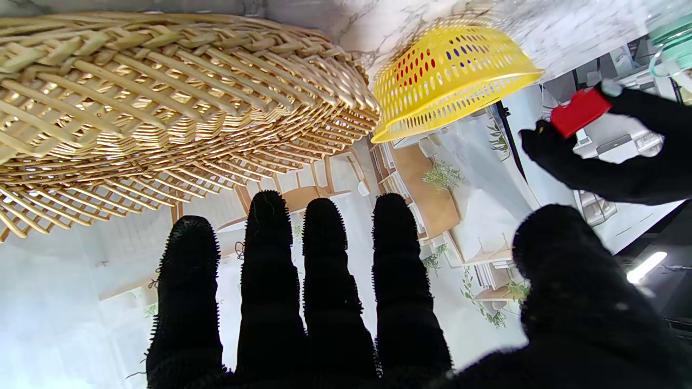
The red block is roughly 0.9 inches across.
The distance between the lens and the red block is 9.1 inches.
